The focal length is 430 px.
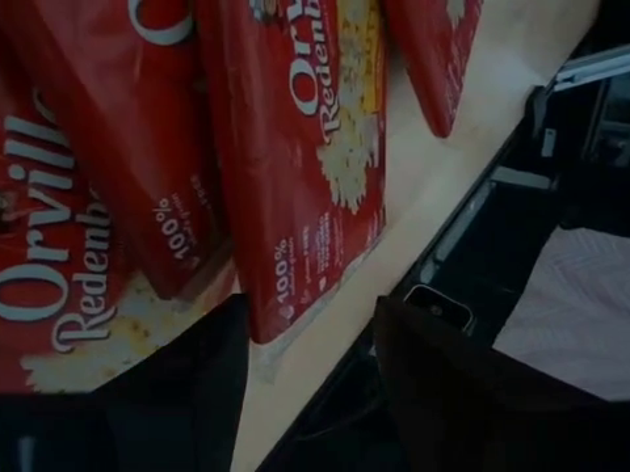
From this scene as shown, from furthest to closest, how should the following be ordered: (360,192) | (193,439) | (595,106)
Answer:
(595,106), (360,192), (193,439)

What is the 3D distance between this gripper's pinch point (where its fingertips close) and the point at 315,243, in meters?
0.02

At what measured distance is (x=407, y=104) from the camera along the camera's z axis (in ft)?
0.77

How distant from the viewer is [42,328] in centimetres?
9.6

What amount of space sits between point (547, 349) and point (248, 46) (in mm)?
2537

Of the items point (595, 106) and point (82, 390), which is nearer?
point (82, 390)

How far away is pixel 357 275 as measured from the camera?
0.861ft

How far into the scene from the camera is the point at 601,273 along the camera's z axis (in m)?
2.46

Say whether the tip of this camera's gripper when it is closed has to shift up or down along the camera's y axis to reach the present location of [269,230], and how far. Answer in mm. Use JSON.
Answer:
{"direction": "up", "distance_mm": 21}

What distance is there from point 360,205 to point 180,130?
0.217 feet

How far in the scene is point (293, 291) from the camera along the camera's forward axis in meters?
0.11

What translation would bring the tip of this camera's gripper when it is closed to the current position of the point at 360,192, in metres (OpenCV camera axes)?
(0.014, -0.034, 0.026)

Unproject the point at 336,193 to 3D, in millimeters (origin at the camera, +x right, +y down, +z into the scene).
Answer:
(6, -12, 122)

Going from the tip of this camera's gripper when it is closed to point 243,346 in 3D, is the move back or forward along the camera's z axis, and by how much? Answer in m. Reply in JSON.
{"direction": "back", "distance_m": 0.019}

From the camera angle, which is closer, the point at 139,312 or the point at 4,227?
the point at 4,227

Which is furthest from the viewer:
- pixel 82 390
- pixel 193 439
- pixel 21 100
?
pixel 82 390

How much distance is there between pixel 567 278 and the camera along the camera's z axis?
8.165 feet

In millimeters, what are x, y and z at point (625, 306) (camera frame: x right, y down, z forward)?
(1582, 361, 2300)

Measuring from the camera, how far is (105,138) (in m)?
0.08

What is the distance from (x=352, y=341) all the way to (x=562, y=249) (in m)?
2.74

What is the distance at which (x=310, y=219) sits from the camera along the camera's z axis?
11.0 centimetres

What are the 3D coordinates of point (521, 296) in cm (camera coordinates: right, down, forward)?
(116.6, 34.7, 250.7)

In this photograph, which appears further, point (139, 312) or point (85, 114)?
point (139, 312)

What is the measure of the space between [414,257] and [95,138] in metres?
0.27

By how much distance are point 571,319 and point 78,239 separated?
8.720 feet

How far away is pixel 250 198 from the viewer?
0.302ft

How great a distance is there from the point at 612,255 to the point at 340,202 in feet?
9.55
